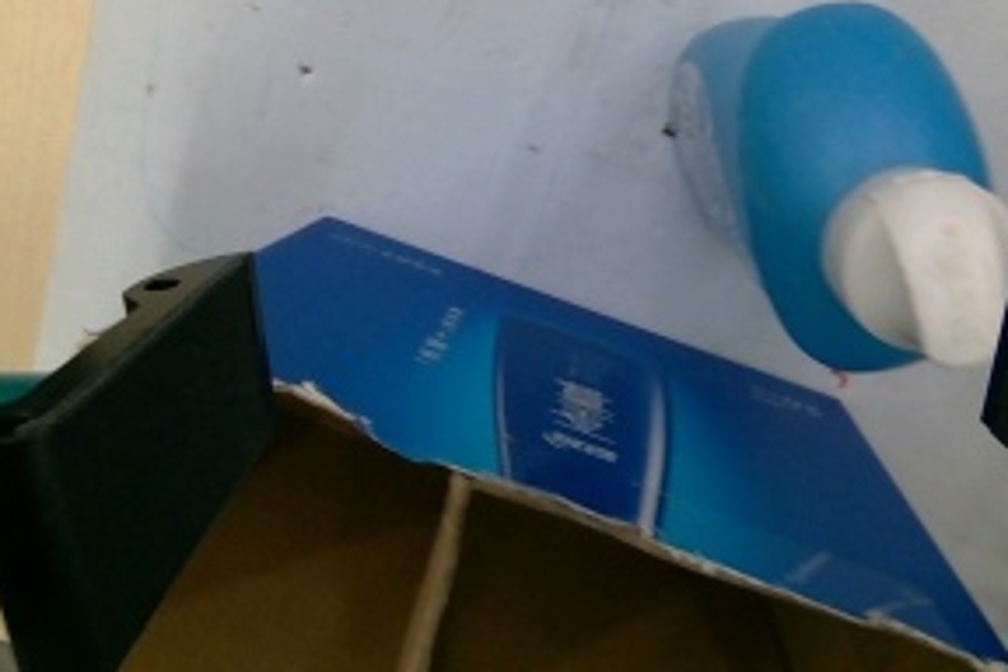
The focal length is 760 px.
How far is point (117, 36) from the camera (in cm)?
32.0
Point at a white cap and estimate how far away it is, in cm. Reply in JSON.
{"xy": [922, 232], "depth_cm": 13.1}
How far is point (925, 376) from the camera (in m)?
0.342
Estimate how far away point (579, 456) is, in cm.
20.7
